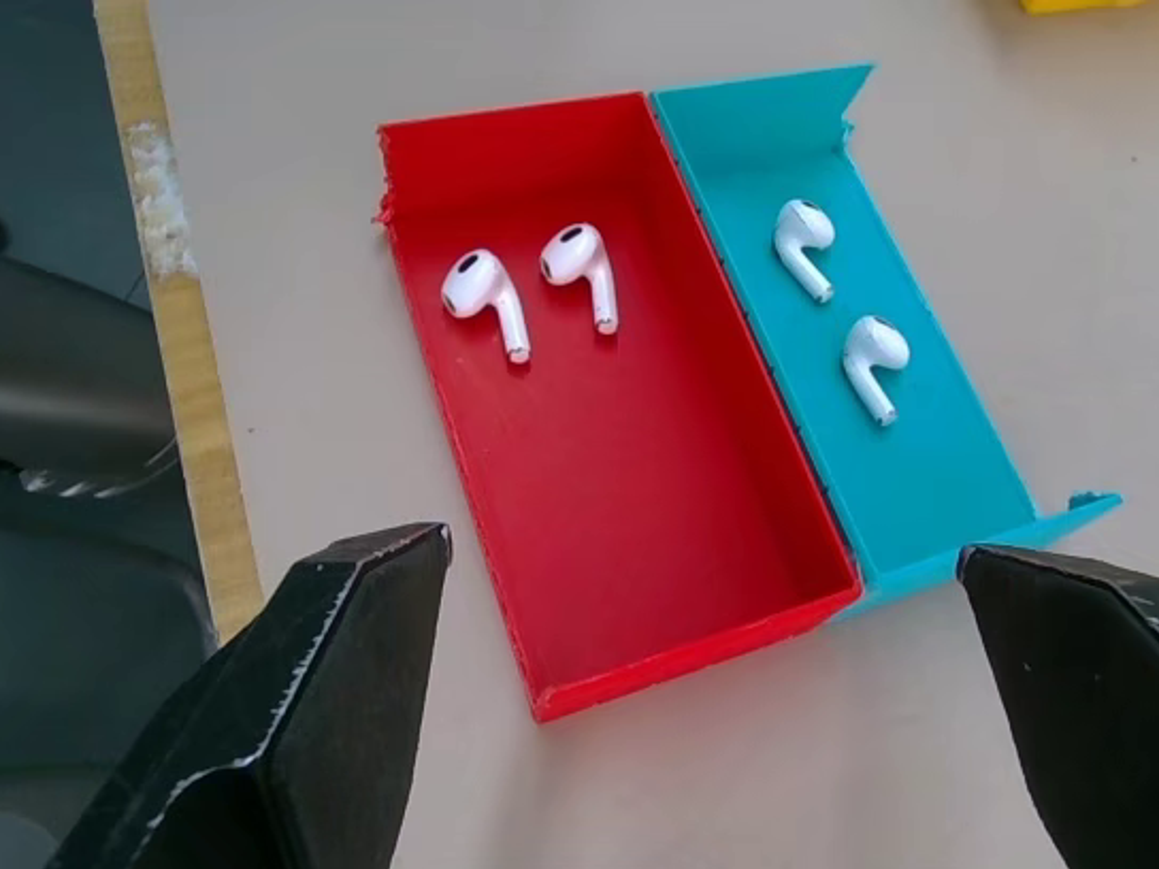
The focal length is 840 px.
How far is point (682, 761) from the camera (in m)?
0.201
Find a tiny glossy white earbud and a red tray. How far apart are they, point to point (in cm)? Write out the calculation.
Tiny glossy white earbud: at (870, 346), depth ≈ 25.5 cm
Red tray: at (663, 542), depth ≈ 21.9 cm
Difference across the image ≈ 8.6 cm
Depth difference = 25.5 − 21.9 = 3.6 cm
Straight-line distance = √(difference across the image² + depth difference²) = √(8.6² + 3.6²) = 9.3 cm
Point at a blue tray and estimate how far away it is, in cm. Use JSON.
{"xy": [923, 488], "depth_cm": 24.6}
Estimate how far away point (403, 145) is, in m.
0.227
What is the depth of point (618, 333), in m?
0.243
